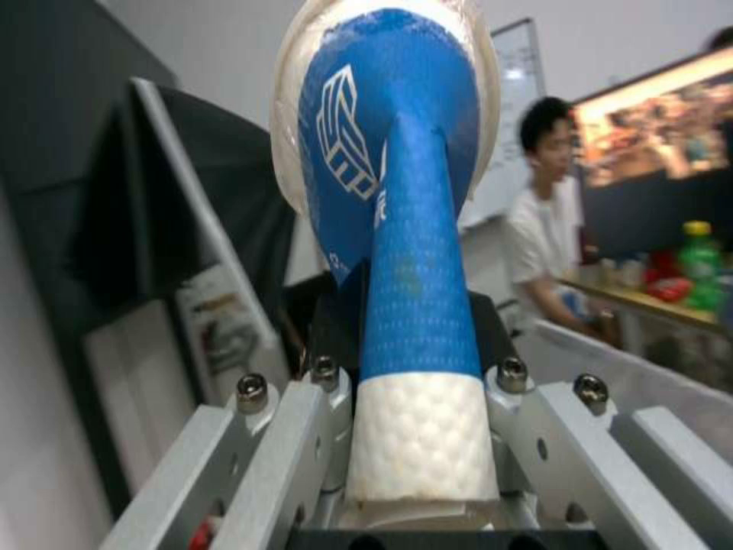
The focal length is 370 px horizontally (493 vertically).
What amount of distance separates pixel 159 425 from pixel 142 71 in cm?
67.3

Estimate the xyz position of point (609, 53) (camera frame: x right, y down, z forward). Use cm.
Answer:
(160.2, -110.4, 243.8)

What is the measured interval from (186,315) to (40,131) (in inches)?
25.86

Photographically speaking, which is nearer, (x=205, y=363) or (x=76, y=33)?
(x=76, y=33)

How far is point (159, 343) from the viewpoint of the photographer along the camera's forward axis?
3.347 ft

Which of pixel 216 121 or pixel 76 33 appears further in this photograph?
pixel 216 121

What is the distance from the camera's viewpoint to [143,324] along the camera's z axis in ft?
3.171

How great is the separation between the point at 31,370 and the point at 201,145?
0.548 metres

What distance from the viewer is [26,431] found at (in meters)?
0.668

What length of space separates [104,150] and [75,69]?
0.371ft

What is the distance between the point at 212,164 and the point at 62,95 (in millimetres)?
416

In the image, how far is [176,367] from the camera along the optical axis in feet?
3.539

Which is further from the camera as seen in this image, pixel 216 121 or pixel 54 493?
pixel 216 121

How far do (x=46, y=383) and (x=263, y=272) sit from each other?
0.552 meters

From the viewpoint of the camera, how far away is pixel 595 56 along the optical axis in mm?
2439

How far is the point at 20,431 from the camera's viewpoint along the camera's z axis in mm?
659

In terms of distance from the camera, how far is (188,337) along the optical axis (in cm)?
117.2

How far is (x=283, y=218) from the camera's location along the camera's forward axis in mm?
1198

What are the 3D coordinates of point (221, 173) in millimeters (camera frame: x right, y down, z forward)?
(-421, -221, 1060)

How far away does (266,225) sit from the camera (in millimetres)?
1164

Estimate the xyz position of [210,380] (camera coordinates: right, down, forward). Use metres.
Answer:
(-0.541, 0.269, 1.263)
